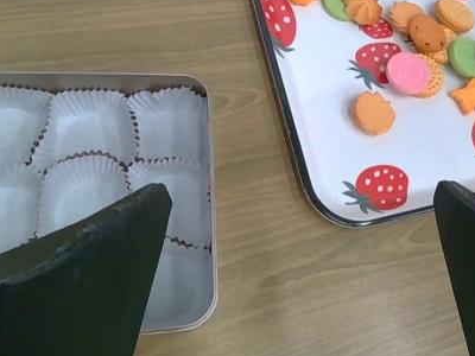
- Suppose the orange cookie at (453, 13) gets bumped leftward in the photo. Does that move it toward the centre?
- Yes.
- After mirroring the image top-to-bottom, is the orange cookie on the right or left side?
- Right.
